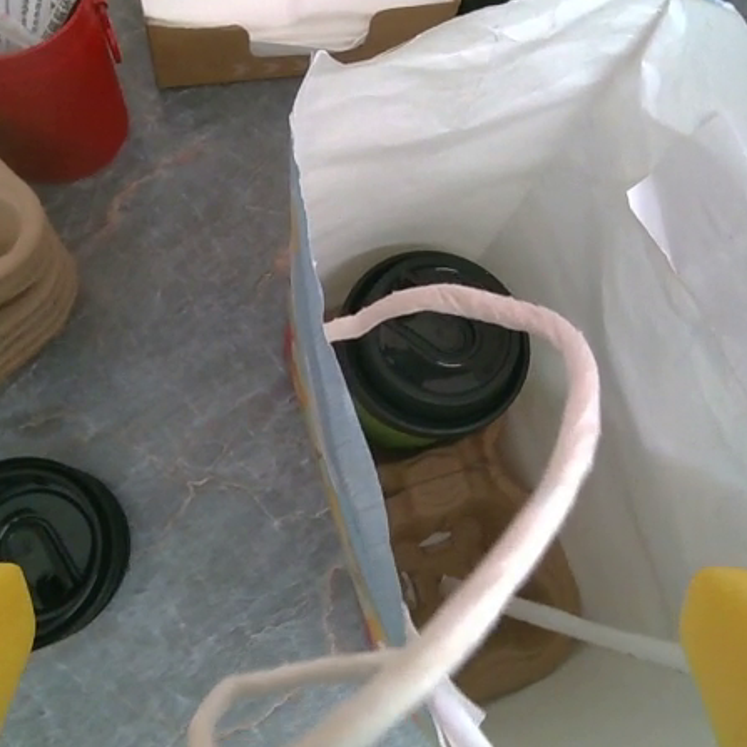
In the pointing direction, the distance still to close between the jaws and the bag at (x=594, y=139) is 17.3 cm.
Judging by the wrist camera, the tool tip reaches alignment with the bag by moving up.
Moving straight along its axis, the tool tip reaches the level of the black lid at (x=40, y=515) after 18.8 cm.
The lateral move that lines the hand up with the bag is 8.4 cm right.
